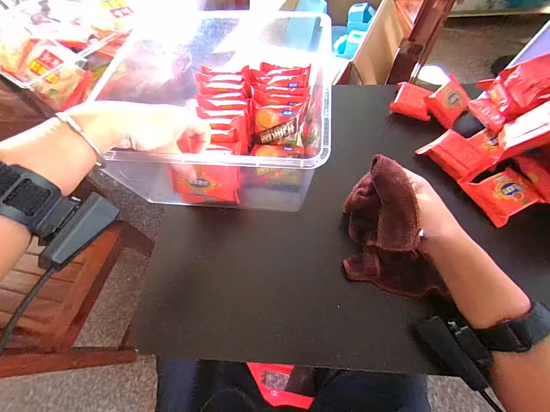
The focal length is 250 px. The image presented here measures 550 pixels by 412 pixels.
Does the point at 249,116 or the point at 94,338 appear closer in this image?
the point at 249,116

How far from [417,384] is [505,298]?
0.298 meters

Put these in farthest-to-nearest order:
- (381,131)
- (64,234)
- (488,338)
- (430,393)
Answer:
1. (430,393)
2. (381,131)
3. (488,338)
4. (64,234)

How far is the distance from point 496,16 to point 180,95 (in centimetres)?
242.4

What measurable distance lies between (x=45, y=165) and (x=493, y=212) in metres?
0.519

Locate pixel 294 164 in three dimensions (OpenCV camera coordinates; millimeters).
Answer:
(19, -41, 250)

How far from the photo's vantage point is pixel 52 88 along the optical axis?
18.15 inches

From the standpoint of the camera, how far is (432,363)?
279 mm

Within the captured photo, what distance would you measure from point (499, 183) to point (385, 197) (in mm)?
223

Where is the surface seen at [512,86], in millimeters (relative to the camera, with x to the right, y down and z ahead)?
(366, -184, 389)

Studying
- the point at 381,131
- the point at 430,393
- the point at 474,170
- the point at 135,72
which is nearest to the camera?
the point at 474,170

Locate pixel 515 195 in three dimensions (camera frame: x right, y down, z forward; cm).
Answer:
(34.7, -1.5, 36.4)

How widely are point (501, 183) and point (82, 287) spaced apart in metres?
0.977

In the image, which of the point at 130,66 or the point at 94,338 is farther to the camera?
the point at 94,338

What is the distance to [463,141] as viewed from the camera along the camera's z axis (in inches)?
16.22

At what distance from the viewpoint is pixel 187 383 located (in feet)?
1.504

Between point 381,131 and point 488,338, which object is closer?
point 488,338

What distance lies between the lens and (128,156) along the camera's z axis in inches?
11.02

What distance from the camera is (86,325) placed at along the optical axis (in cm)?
71.1

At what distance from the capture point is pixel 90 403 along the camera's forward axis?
35.91 inches

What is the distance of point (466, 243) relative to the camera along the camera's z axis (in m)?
0.261

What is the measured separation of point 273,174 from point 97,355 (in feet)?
2.515

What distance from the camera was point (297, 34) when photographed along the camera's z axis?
74.1 cm
